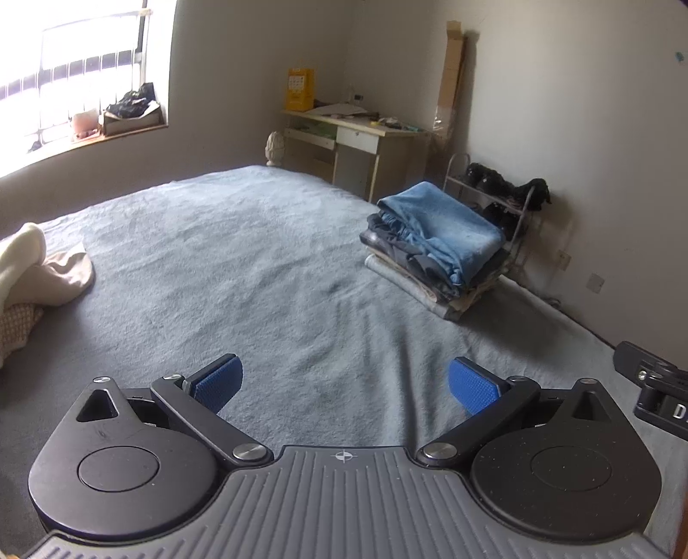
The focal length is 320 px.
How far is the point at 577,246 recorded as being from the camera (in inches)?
50.71

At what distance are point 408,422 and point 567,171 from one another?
145.1 centimetres

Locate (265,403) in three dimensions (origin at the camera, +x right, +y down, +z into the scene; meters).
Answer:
(-0.106, 0.158, 0.399)

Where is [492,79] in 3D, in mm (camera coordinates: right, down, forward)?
(748, -1037, 1278)

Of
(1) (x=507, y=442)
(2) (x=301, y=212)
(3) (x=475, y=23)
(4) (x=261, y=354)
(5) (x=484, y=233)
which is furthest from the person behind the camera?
(3) (x=475, y=23)

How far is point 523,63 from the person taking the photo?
44.40 inches

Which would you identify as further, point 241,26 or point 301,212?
point 241,26

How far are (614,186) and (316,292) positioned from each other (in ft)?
4.745

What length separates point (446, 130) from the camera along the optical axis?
1510 mm

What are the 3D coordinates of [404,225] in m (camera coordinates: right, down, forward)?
(0.116, -0.115, 0.618)

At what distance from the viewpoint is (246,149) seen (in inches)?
69.01

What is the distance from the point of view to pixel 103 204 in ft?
2.733

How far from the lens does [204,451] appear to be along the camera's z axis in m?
0.061

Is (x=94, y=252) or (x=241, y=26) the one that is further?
(x=241, y=26)

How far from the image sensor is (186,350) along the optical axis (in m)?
0.448

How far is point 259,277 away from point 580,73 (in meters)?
1.615

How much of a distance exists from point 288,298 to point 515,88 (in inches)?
59.35

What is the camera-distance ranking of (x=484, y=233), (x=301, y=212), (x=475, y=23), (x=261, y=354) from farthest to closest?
1. (x=475, y=23)
2. (x=301, y=212)
3. (x=484, y=233)
4. (x=261, y=354)

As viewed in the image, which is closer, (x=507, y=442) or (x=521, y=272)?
(x=507, y=442)

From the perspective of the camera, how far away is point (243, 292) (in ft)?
1.880

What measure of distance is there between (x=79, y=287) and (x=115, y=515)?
0.685 metres

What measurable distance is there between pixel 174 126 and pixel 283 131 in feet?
2.223

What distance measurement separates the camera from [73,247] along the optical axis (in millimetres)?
625
